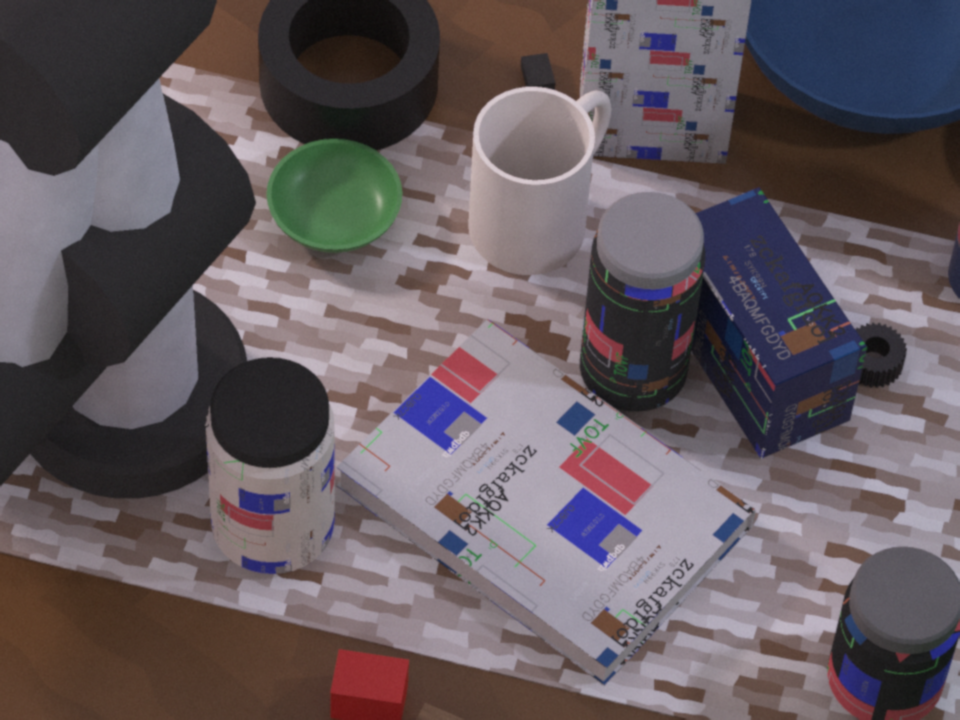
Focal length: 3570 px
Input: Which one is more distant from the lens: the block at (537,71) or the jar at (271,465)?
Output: block
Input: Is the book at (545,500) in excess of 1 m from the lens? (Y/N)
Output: Y.
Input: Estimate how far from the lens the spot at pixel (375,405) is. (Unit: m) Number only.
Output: 2.15
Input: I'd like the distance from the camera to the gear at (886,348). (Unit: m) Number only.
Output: 2.17
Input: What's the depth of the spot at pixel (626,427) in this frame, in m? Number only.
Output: 2.12
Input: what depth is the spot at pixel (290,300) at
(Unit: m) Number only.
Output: 2.19
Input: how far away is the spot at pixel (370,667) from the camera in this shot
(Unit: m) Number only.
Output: 2.02
